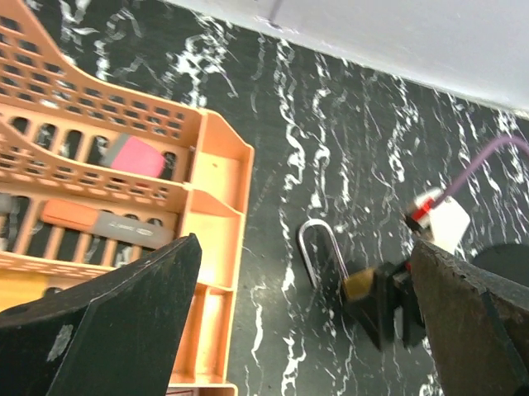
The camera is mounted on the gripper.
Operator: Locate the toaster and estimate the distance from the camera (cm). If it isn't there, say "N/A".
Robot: N/A
